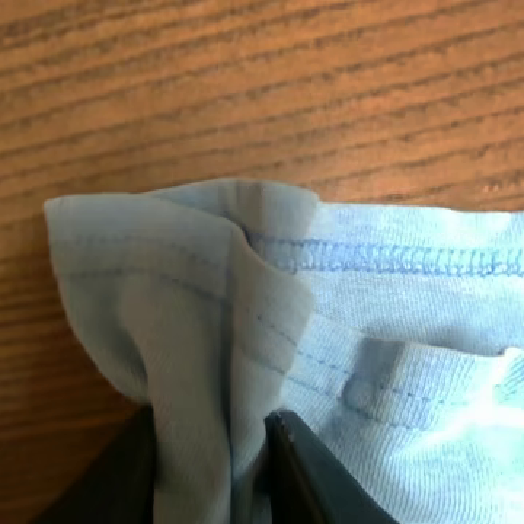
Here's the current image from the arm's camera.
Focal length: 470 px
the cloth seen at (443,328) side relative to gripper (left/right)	right
